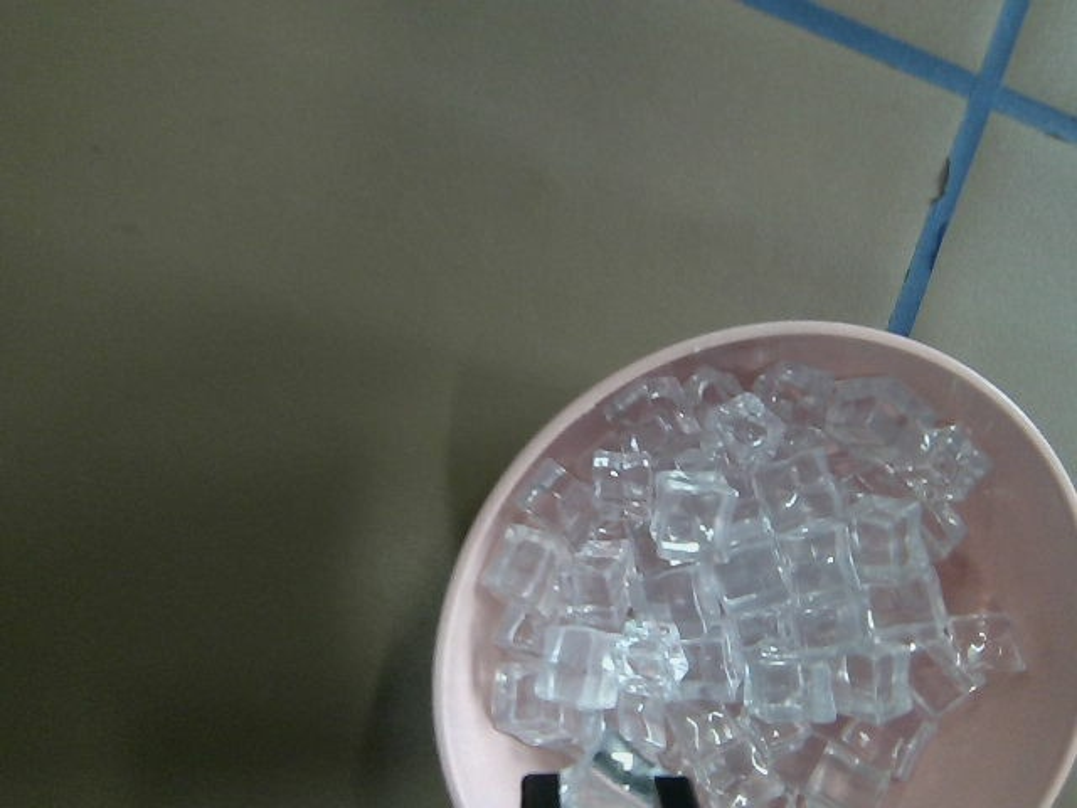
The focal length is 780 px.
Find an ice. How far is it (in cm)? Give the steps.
Location: (694, 504)
Endpoints: (694, 473), (694, 559)
Apparent size = 559 - 473 = 86 px
Real size ~ 2.8 cm
Distance from the camera = focal length * real size / apparent size = 780 * 2.8 / 86 = 25.4 cm
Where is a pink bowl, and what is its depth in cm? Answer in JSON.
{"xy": [1003, 753], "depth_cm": 25.5}
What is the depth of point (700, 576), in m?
0.256
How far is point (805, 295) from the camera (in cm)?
31.4
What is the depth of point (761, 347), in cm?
25.1
